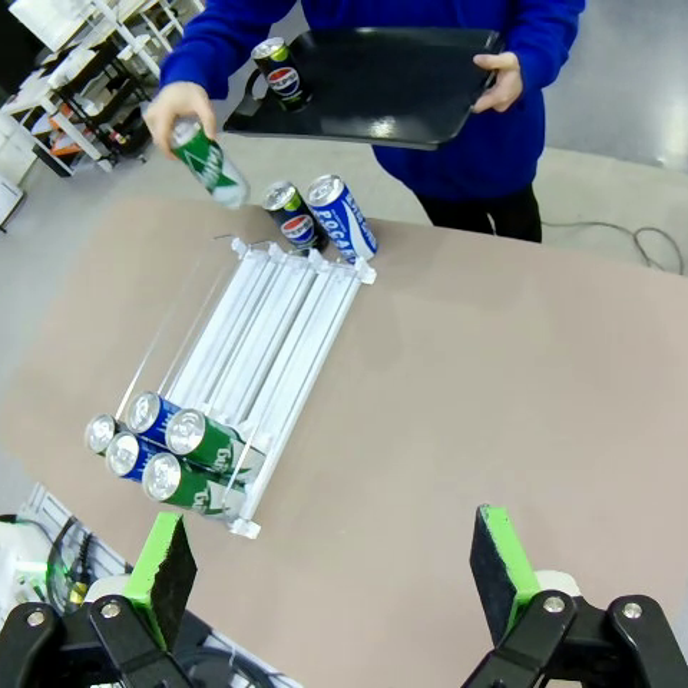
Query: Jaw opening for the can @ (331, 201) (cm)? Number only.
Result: 5.0
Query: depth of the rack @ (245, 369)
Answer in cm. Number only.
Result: 70.8
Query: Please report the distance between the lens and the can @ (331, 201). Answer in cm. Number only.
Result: 61.3
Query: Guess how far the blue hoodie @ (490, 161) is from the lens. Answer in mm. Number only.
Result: 853
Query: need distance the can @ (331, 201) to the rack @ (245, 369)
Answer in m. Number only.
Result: 0.255
